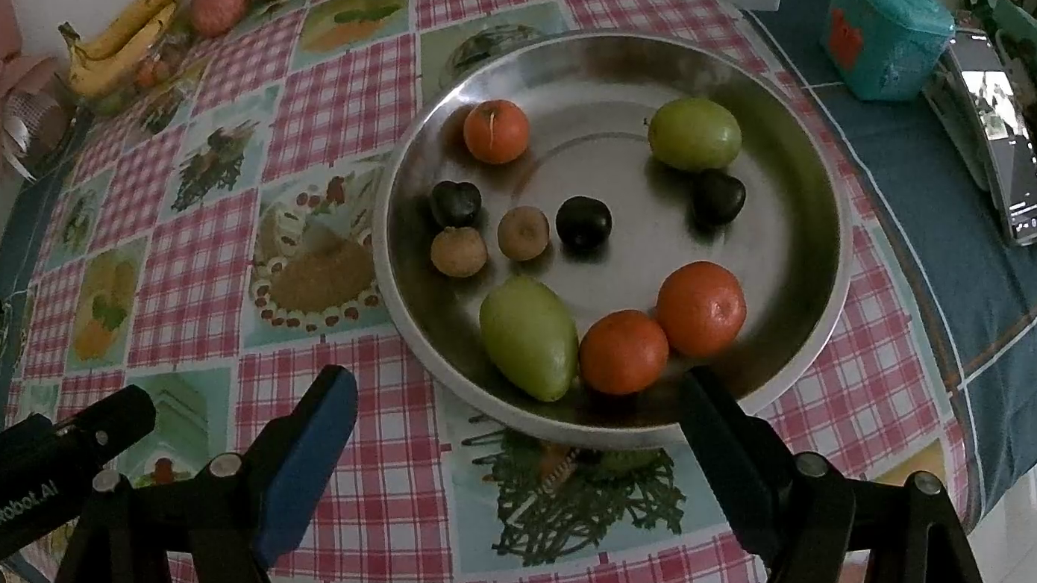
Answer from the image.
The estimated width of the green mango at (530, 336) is 5 centimeters.
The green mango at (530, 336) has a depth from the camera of 17 centimeters.
